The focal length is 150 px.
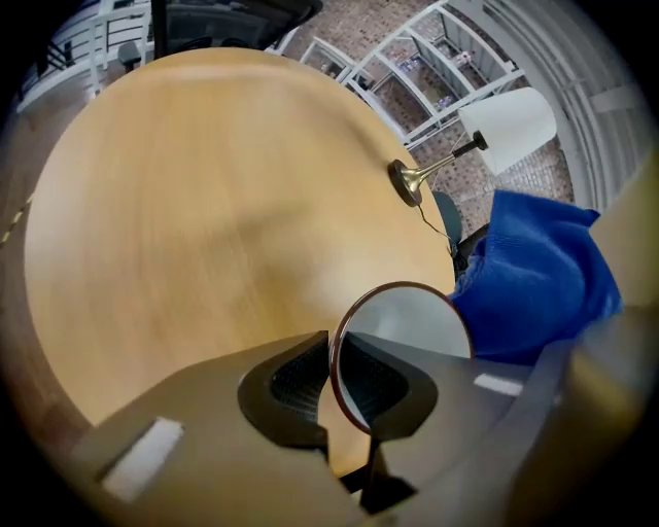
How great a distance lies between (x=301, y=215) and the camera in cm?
15.7

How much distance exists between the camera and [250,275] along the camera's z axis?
0.114 metres

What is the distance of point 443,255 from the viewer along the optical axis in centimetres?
46.2

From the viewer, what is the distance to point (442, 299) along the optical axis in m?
0.106

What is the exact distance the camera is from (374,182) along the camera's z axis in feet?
0.894

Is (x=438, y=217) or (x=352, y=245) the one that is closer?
(x=352, y=245)

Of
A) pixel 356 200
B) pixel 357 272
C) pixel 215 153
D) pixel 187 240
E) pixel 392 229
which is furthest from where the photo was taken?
pixel 392 229

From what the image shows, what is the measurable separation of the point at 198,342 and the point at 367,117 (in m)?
0.643

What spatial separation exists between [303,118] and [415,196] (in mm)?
299

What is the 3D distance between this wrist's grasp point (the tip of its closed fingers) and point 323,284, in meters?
0.054

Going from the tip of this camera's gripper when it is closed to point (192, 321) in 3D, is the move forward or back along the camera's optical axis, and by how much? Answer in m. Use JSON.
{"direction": "back", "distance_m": 0.030}

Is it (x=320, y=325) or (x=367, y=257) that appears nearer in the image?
(x=320, y=325)

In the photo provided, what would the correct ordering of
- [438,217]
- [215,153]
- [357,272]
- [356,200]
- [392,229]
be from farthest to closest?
1. [438,217]
2. [392,229]
3. [356,200]
4. [357,272]
5. [215,153]

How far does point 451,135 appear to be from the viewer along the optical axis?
1302 millimetres

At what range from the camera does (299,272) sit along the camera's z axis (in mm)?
140

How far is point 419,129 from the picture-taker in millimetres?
1103

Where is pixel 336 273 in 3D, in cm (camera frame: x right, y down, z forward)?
(0.5, 1.5, 16.6)

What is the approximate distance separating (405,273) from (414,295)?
16.6cm

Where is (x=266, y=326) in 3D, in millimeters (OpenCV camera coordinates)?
(-51, 52, 111)

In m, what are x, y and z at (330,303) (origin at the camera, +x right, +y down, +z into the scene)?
(-0.002, 0.044, 0.152)

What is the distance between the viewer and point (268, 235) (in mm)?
131

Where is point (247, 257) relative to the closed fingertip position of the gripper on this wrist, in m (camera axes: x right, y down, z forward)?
(-0.075, -0.055, 0.006)

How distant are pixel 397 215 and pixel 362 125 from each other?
0.950 ft

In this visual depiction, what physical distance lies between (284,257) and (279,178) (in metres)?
0.088

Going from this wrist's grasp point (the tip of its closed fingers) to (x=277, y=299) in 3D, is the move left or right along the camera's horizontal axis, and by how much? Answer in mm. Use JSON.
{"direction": "left", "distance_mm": 53}

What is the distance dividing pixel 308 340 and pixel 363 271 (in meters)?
0.124

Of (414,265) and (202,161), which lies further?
(414,265)
